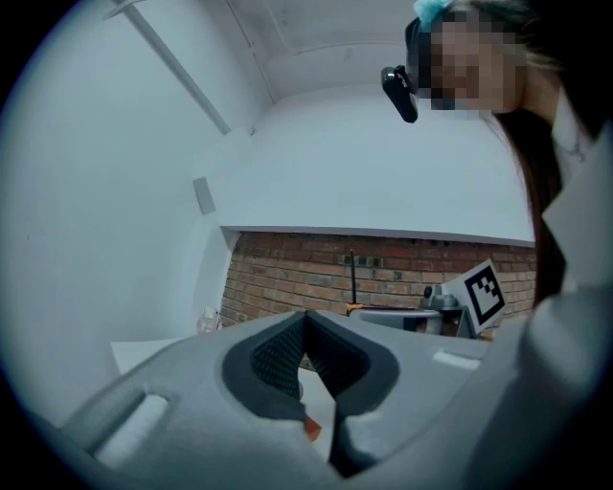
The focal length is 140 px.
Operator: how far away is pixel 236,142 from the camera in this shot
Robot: 95.2 centimeters.
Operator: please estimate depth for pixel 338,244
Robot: 73.4 centimeters.
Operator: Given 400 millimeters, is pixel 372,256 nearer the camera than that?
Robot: No.
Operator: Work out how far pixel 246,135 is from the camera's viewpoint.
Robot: 103.7 centimeters.
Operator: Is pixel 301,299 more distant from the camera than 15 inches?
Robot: Yes.
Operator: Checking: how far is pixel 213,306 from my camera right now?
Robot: 76.3 centimeters.
